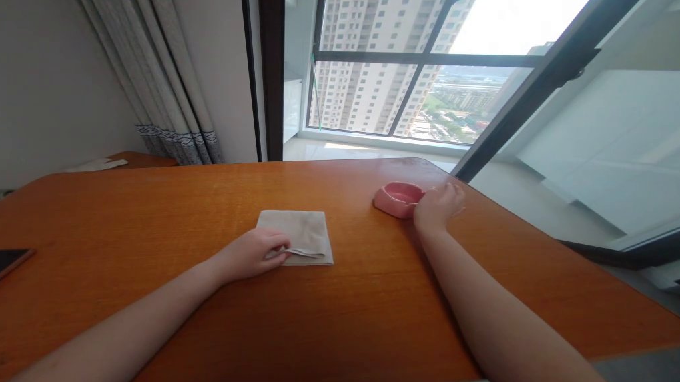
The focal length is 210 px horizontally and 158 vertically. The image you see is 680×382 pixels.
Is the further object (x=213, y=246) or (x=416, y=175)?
(x=416, y=175)

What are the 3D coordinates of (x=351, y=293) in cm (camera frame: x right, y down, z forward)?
(1.2, 19.4, 33.4)

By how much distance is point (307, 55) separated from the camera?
5.599 ft

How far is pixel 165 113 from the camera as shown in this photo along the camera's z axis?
2.260ft

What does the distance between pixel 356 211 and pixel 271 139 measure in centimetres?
79.2

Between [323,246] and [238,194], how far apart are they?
0.272 meters

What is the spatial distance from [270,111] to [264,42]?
13.74 inches

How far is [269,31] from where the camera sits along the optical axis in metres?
0.659

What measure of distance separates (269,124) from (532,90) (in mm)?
1002

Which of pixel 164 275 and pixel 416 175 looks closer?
pixel 164 275

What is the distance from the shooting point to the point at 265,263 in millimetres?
313

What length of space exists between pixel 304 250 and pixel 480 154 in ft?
3.325

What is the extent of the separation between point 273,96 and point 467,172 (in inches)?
40.66

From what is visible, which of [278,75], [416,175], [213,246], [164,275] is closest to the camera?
[164,275]

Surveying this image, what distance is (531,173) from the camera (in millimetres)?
2421

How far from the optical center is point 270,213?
0.417 m

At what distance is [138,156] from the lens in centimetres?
95.8

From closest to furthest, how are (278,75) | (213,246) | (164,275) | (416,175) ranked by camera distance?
(164,275), (213,246), (416,175), (278,75)

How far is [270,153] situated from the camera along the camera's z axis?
110.1cm

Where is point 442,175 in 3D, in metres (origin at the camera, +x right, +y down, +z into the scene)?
(0.293, -0.066, 0.694)

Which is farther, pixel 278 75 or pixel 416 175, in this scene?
pixel 278 75

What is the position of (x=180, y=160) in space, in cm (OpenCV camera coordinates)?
(-83.6, -20.2, 91.7)

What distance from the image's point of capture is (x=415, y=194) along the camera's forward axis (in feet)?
1.661
